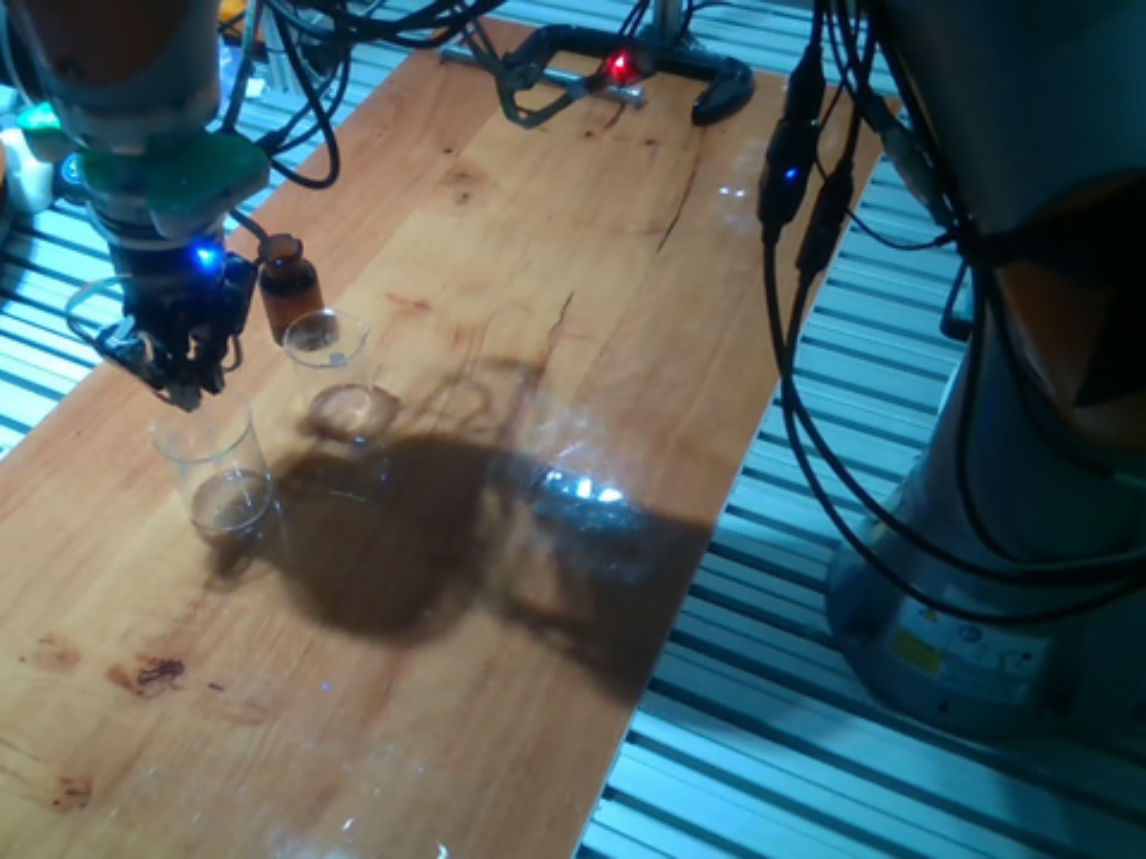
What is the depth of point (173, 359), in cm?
78.6
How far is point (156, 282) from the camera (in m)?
0.721
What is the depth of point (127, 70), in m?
0.592
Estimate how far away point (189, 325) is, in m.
0.787
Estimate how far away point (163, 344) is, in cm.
78.8
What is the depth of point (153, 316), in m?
0.752
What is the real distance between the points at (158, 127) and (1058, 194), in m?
0.468
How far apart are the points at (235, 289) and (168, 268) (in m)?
0.105
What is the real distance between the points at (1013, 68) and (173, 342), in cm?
55.6
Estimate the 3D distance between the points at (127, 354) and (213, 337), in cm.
7.8
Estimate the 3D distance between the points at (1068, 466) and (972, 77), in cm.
19.9
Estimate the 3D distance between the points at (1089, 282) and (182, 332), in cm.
56.6
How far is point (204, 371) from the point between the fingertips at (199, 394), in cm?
1.9
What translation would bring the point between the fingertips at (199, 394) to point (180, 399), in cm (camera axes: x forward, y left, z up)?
-2.5, 0.7, -0.4
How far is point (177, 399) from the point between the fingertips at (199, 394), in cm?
2.9
